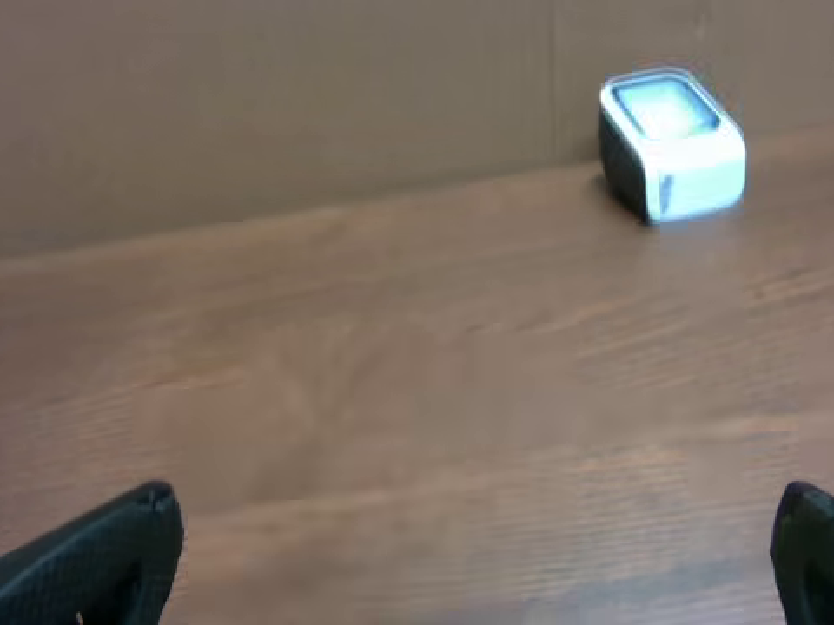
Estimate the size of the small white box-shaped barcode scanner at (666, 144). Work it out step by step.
Real size ~ 11.6 cm
Edges: (601, 155), (741, 132)
Size in the image = sqrt((741 - 601)**2 + (155 - 132)**2) = 142 px
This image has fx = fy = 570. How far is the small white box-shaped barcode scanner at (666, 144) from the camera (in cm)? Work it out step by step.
Distance from the camera = focal length * real size / size in the image = 570 * 11.6 / 142 = 46.6 cm
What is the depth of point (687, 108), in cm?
47.6
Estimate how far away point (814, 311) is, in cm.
35.8
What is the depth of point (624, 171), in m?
0.49
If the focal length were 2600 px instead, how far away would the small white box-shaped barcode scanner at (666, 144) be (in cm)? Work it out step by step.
Distance from the camera = focal length * real size / size in the image = 2600 * 11.6 / 142 = 212.4 cm
